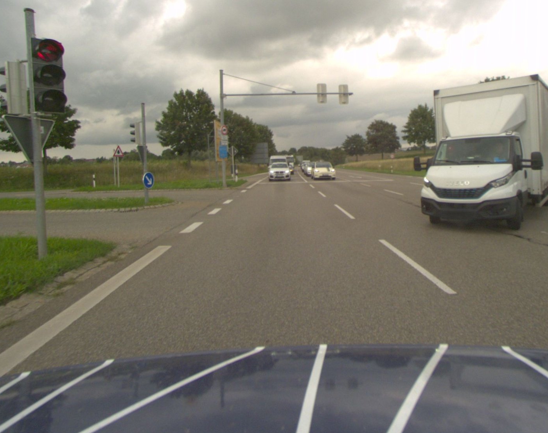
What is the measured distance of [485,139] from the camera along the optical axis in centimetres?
801

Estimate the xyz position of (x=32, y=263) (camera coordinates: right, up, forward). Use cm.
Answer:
(-382, -69, 655)

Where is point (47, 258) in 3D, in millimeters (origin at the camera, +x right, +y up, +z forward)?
(-3632, -630, 6604)

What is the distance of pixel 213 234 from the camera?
28.8ft

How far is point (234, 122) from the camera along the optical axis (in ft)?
203

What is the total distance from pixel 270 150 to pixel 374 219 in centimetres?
6038

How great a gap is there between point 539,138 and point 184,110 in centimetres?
4273

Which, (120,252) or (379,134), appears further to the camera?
(379,134)

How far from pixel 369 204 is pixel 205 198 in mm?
8287

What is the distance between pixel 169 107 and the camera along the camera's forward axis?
46595mm

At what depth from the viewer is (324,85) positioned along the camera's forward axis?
22.9 meters

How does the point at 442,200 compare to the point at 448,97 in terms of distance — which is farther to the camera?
the point at 448,97

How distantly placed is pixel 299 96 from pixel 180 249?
58.4ft

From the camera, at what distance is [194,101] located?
44899 millimetres

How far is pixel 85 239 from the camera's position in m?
9.04

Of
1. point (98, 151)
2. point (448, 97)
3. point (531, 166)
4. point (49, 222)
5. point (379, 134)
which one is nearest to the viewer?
point (531, 166)

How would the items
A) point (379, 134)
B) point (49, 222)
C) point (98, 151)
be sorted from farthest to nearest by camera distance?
1. point (379, 134)
2. point (98, 151)
3. point (49, 222)

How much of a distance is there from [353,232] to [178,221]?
5.38 m

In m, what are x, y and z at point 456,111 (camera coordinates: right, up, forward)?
(5.14, 2.90, 9.07)

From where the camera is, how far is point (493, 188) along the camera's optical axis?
7092 mm

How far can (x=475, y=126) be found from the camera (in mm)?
8337

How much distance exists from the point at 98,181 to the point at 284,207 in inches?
1082

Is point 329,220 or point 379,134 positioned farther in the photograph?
point 379,134
